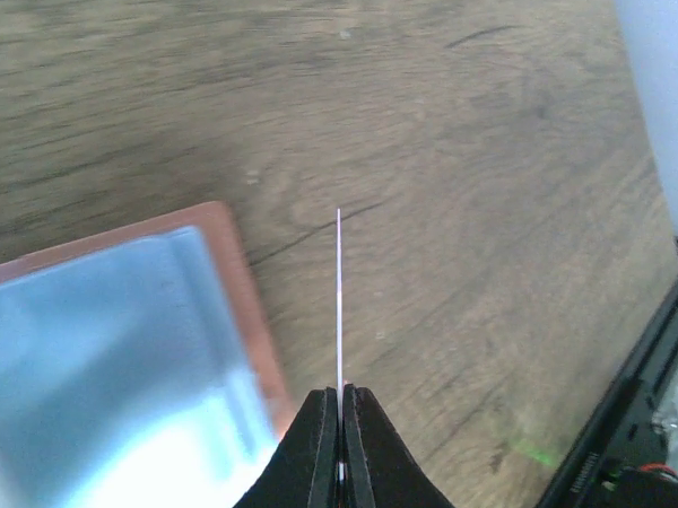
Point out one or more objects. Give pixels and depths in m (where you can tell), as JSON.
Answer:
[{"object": "card holder", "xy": [107, 318], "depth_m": 0.118}, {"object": "credit card", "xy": [339, 283]}]

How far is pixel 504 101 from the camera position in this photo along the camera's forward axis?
0.257m

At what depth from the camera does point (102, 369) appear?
0.380 ft

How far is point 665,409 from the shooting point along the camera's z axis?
340 mm

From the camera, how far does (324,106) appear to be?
181 millimetres

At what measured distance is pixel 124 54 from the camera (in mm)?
137

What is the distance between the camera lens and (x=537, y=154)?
10.80 inches

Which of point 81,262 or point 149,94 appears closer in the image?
point 81,262

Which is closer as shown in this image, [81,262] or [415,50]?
[81,262]

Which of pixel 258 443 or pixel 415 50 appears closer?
pixel 258 443

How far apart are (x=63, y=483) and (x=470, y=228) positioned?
19.6 centimetres

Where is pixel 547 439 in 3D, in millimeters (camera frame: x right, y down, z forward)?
(123, 109, 258)

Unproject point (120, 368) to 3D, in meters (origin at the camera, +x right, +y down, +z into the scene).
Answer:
(-0.059, 0.031, 0.119)

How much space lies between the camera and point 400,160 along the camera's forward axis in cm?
20.4

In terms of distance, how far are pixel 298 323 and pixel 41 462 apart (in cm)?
8.7

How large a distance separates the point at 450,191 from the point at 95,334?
0.556 feet

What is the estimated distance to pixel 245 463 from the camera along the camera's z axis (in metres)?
0.139

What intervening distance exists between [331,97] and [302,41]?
0.025 meters
